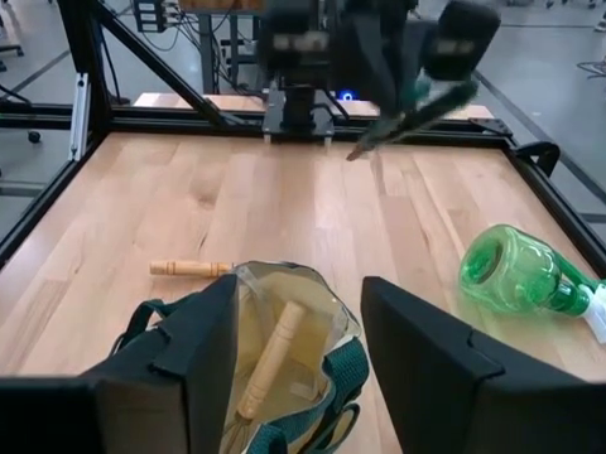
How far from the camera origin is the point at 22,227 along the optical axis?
0.493 m

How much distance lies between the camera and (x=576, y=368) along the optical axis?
41.0cm

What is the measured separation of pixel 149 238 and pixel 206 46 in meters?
1.596

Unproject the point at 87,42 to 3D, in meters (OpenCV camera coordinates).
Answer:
(-0.342, -0.294, 0.621)

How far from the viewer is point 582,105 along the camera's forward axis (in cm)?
317.2

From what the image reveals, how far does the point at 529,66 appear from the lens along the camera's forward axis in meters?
3.791

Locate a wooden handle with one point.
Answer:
(275, 353)

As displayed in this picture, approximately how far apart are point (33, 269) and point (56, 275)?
33mm

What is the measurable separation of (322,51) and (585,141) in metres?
3.007

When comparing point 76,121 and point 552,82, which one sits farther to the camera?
point 552,82

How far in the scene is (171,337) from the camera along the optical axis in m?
0.069

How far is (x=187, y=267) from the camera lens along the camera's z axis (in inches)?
17.77

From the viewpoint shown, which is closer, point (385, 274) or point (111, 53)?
point (385, 274)

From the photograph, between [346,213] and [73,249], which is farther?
[346,213]

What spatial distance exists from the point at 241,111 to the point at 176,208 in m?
0.289

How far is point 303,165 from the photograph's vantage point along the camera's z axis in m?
0.664

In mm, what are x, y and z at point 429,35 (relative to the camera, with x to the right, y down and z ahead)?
(93, -141, 310)

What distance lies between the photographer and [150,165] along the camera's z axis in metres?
0.637
